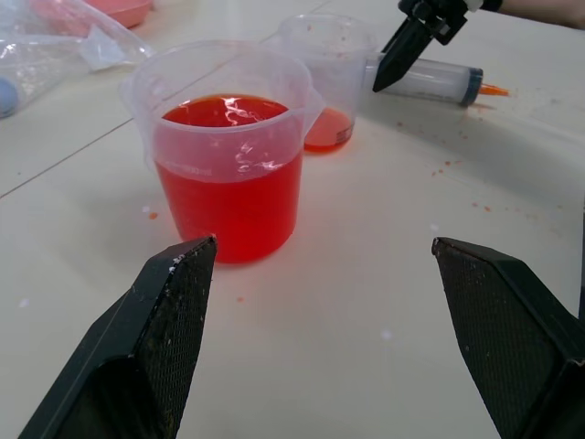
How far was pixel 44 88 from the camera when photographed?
0.361m

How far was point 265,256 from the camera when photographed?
0.789 ft

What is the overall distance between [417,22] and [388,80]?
0.055 meters

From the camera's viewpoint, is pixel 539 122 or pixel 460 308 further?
pixel 539 122

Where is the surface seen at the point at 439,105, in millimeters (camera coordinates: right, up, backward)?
(153, 122, -374)

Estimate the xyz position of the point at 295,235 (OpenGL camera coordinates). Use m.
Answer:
(0.002, -0.010, -0.254)

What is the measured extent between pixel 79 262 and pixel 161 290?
199 mm

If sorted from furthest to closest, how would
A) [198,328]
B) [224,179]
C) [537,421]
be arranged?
[224,179] → [198,328] → [537,421]

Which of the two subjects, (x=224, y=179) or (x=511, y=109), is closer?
(x=224, y=179)

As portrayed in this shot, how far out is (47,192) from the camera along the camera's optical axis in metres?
0.272

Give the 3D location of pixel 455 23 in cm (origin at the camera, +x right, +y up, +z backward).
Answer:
(14.4, 17.7, -31.6)

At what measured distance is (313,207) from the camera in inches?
10.70

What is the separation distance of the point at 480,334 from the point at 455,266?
1.7cm

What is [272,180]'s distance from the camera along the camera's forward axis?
199 millimetres

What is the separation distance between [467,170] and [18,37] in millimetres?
481

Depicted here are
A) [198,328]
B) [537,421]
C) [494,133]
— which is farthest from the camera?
[494,133]

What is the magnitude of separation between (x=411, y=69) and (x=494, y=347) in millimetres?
351

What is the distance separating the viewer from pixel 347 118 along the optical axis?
12.05 inches

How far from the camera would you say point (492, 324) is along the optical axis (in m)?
0.074

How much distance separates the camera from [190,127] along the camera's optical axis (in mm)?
165

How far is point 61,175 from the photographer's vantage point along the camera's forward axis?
285 millimetres

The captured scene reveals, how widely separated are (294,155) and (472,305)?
0.459ft

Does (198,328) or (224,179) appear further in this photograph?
(224,179)
